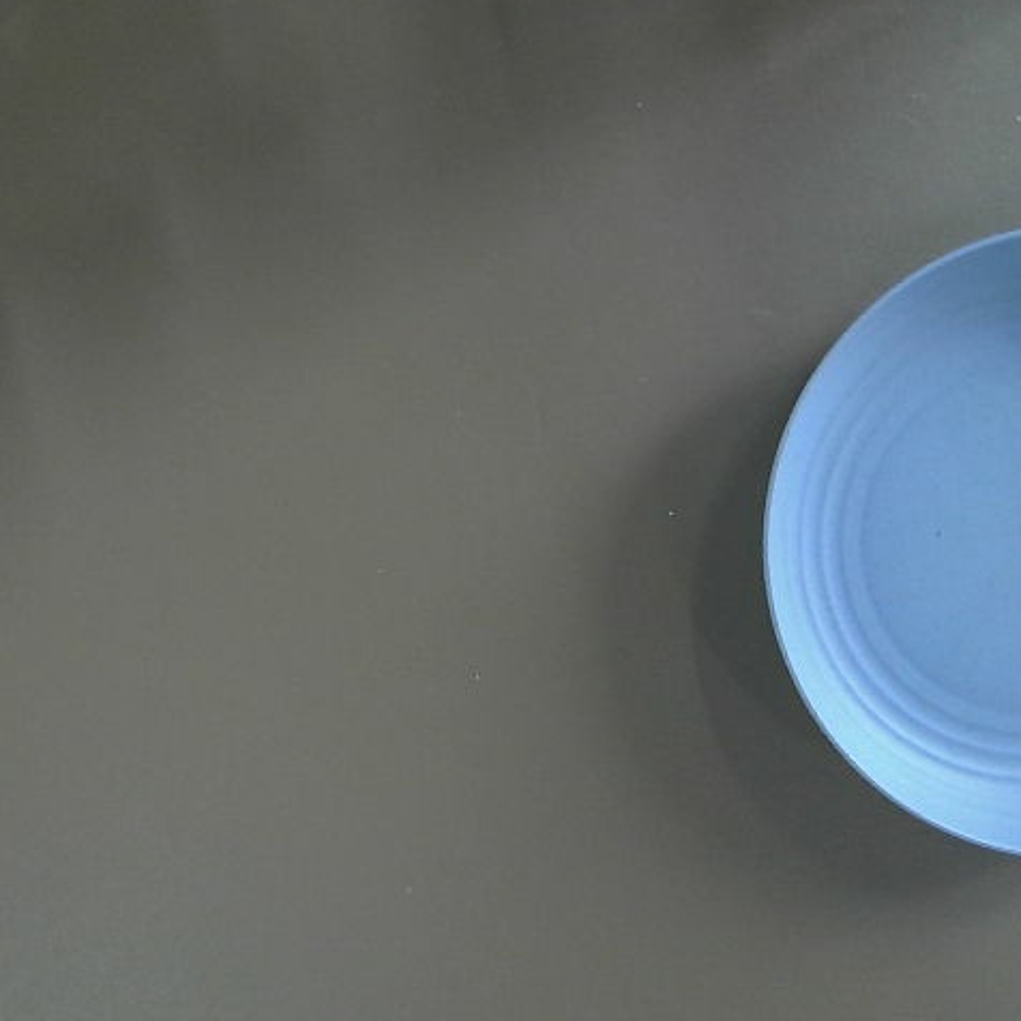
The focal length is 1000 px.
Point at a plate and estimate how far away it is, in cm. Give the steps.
Location: (979, 550)
Edges: (956, 249), (956, 835)
Size in the image = 835 − 249 = 586 px
Actual size ≈ 21.0 cm
Distance from the camera = focal length × actual size / size in the image = 1000 × 21.0 / 586 = 35.8 cm
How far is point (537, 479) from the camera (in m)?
0.377
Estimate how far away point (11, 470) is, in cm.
37.4
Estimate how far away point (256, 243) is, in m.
0.374
